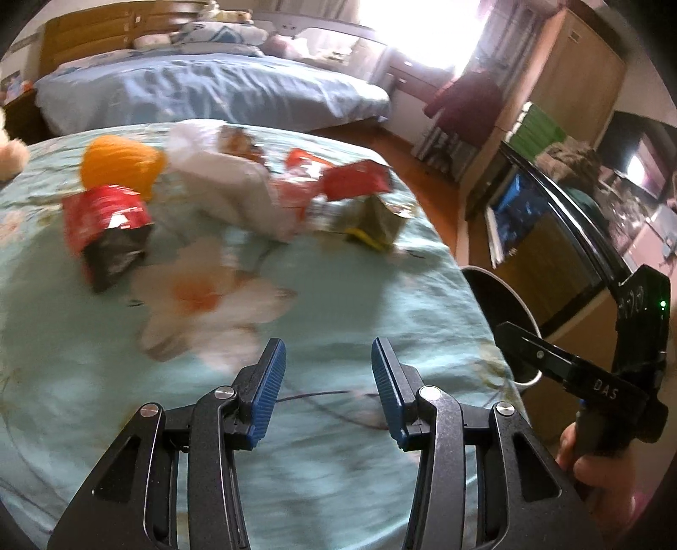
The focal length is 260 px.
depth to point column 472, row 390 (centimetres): 16.6
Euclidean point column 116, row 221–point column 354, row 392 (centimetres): 17.2
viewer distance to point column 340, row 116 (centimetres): 98.9
